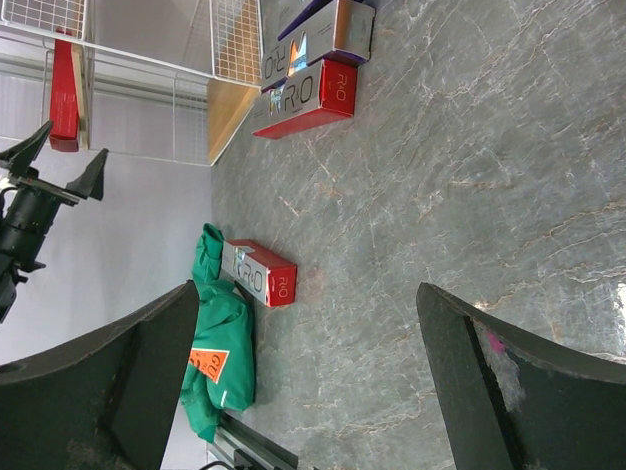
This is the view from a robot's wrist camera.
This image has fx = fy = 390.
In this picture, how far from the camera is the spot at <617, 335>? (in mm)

189mm

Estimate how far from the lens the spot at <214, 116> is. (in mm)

808mm

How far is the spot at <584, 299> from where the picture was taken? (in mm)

202mm

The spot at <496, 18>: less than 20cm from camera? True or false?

False

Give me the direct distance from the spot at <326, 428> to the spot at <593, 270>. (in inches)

12.4in

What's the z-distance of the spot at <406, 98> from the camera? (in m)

0.326m

